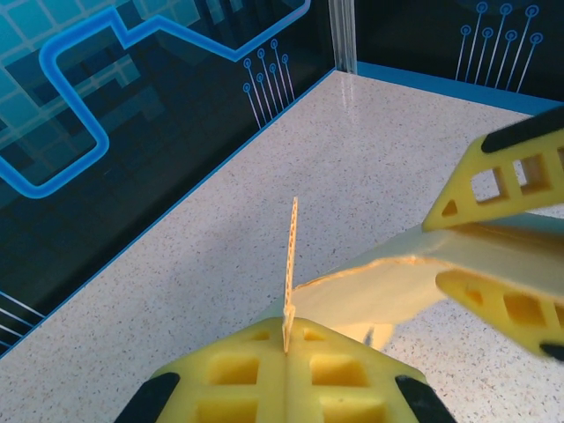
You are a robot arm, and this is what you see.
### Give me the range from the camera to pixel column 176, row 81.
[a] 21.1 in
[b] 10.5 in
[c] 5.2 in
a

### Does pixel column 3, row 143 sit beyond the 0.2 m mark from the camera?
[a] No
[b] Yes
b

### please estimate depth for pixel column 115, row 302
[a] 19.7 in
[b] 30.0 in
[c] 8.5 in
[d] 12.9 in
a

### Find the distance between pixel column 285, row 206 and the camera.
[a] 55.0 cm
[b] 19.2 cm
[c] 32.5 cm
a

